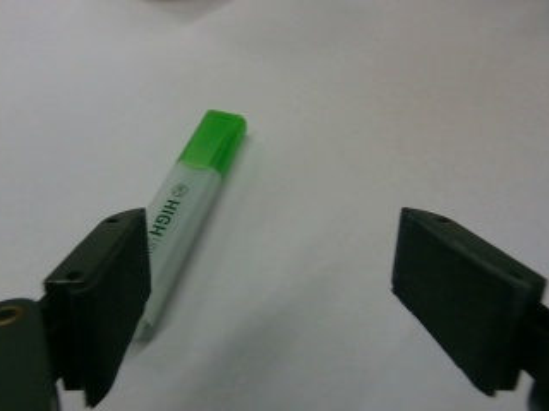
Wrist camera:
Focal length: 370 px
Of the two, the surface at (328, 33) and the surface at (316, 285), the farther is the surface at (328, 33).
The camera sees the surface at (412, 196) at a depth of 7.7 in.
From where the picture was taken, the surface at (340, 264) is about 6.8 in away.
Relative to the camera, the surface at (76, 379) sits at a depth of 2.6 in.
Relative to the camera, the surface at (410, 300) sits at a depth of 3.8 in.
The surface at (410, 300) lies at a distance from the surface at (76, 379) of about 3.1 in.
In this image, the depth of the surface at (410, 262) is roughly 3.8 in.
